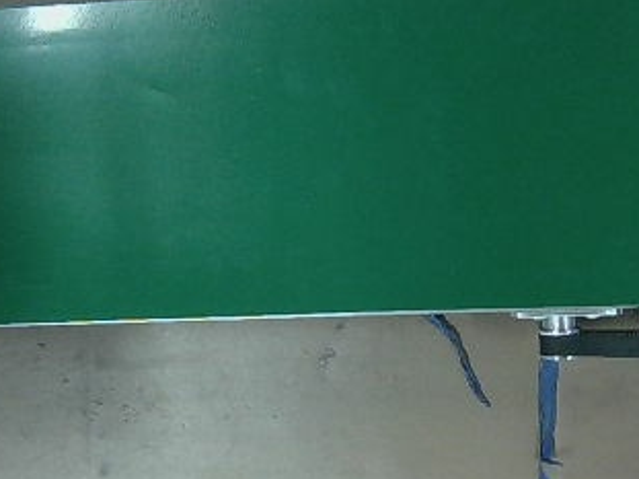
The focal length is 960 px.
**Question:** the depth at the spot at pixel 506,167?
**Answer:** Along the camera's viewing axis, the spot at pixel 506,167 is 16.8 inches out.

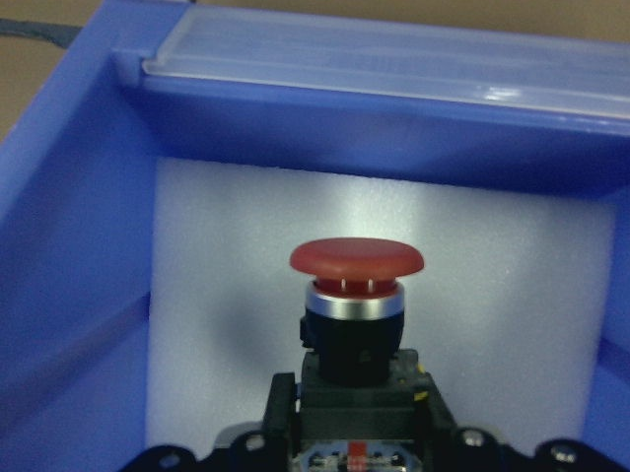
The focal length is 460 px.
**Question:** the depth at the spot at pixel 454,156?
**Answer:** Along the camera's viewing axis, the spot at pixel 454,156 is 6.1 inches out.

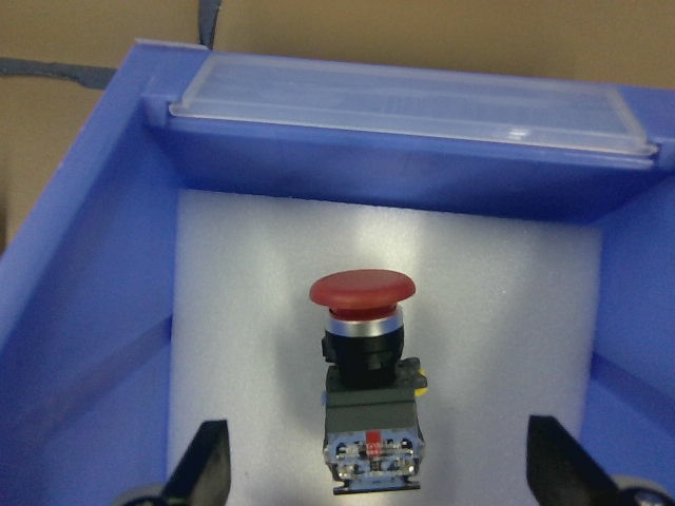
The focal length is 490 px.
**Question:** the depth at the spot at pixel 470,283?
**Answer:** Along the camera's viewing axis, the spot at pixel 470,283 is 8.0 inches out.

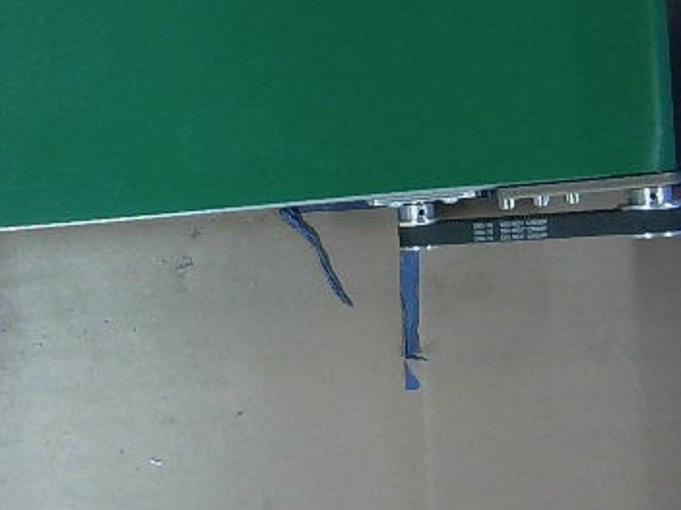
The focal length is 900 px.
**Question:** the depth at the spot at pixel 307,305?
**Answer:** Along the camera's viewing axis, the spot at pixel 307,305 is 18.7 inches out.

